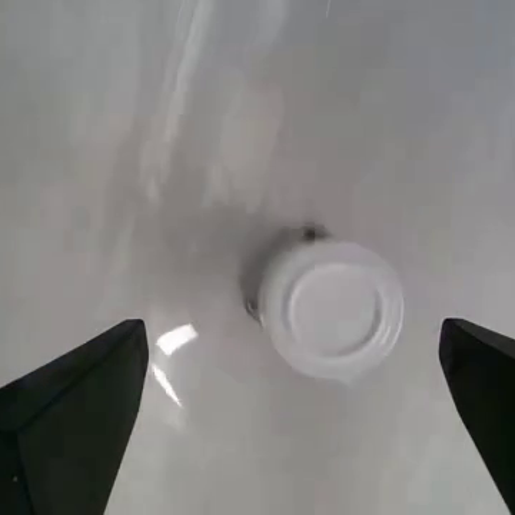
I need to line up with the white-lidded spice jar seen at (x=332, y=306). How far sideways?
14 mm right.
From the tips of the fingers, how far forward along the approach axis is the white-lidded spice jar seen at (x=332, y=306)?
35 mm ahead.
